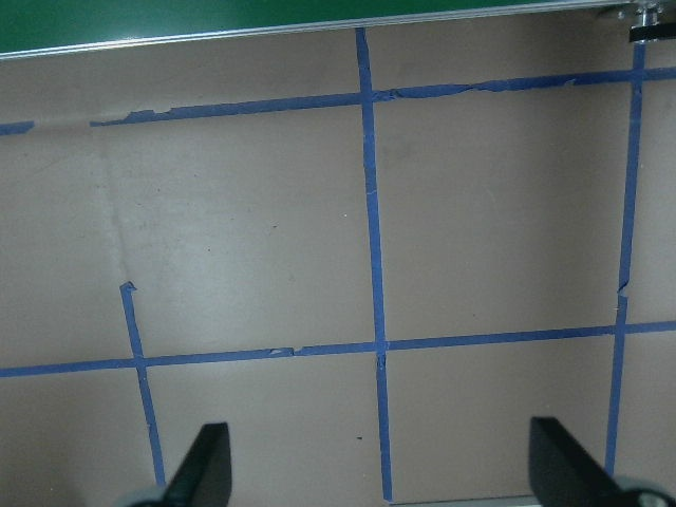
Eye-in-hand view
Say how far pixel [467, 167] is from pixel [446, 254]. [inches] Reply in plain English. Answer: That's roughly 3 inches.
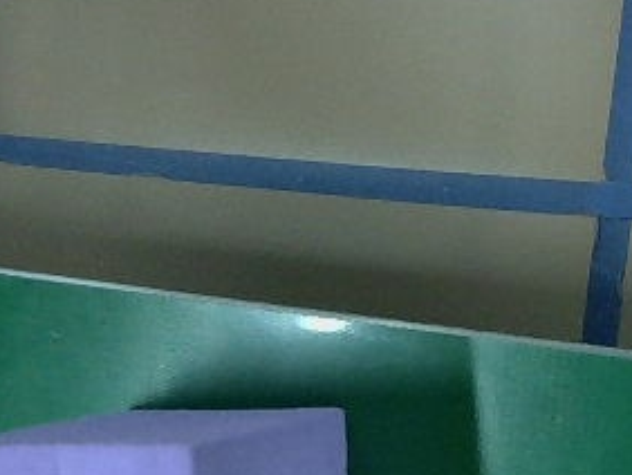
Say how far pixel [422, 110] is from pixel [126, 227]. [inches] Reply in plain English. Answer: That's roughly 4 inches.
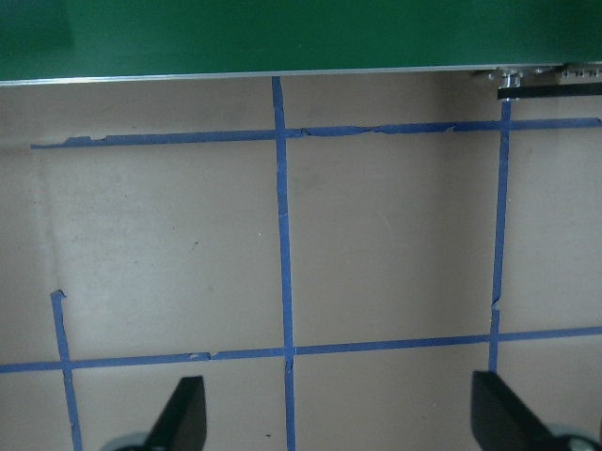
Say how far pixel [64, 179] is from pixel [359, 232]. [inches] Reply in plain English. Answer: That's roughly 12 inches.
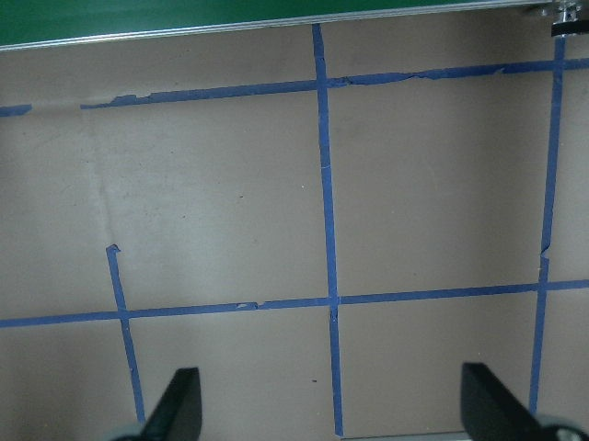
Say how far pixel [109, 397] is from pixel [413, 382]. [inches] Reply in plain English. Answer: That's roughly 15 inches.
